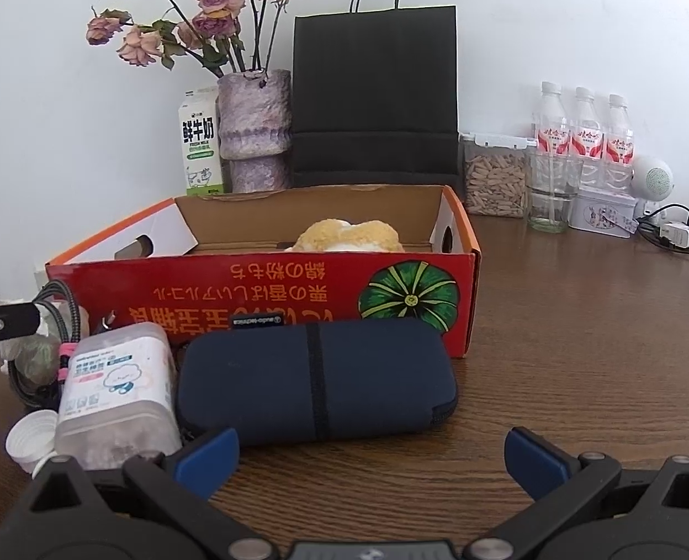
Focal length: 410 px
Q1. Check if the jar at (494, 177) is closer to camera than the white cap at (33, 439).
A1. nope

Q2. Between pixel (208, 483) and the wipes pack at (118, 392), which is nearer the lens?
A2. pixel (208, 483)

Q3. In terms of distance to the camera, which is greater: pixel (407, 375) or pixel (75, 175)?
A3. pixel (75, 175)

Q4. Would you say pixel (557, 345) lies more than 10 centimetres from where the camera is?
A4. yep

Q5. Of pixel (480, 362) and pixel (395, 53), which is a longer way from the camera?
A5. pixel (395, 53)

Q6. depth of pixel (372, 369)
In cm, please. Roughly is fine.
A6. 19 centimetres

